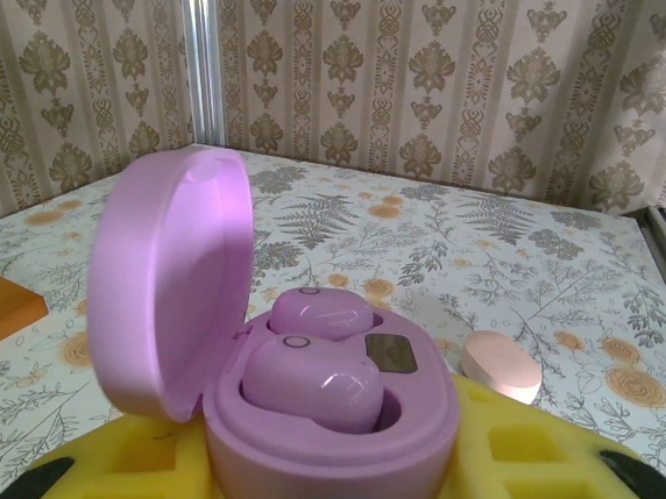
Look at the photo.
### The spot at pixel (x=100, y=416) is how far from the camera?
1) 0.284 m
2) 0.544 m
1) 0.284 m

### What's the camera depth reading for the spot at pixel (x=197, y=14)?
1) 0.743 m
2) 0.167 m
3) 0.352 m
1) 0.743 m

### whether the spot at pixel (x=214, y=413) is farther from the viewer than the spot at pixel (x=656, y=463)
1) Yes
2) No
2) No

### Distance of the spot at pixel (x=568, y=55) from the lens?
1) 0.288 m
2) 0.141 m
3) 0.069 m
4) 0.589 m
4) 0.589 m

### How far are the spot at pixel (x=100, y=416) and the spot at pixel (x=405, y=313) from each other?
1) 0.242 m
2) 0.522 m
1) 0.242 m

### Which is farther out, the spot at pixel (x=35, y=127) or the spot at pixel (x=405, y=313)?
1) the spot at pixel (x=405, y=313)
2) the spot at pixel (x=35, y=127)
2) the spot at pixel (x=35, y=127)

### Say how far the spot at pixel (x=35, y=127) is from the spot at pixel (x=197, y=14).
1) 0.340 m
2) 0.218 m
3) 0.531 m
1) 0.340 m

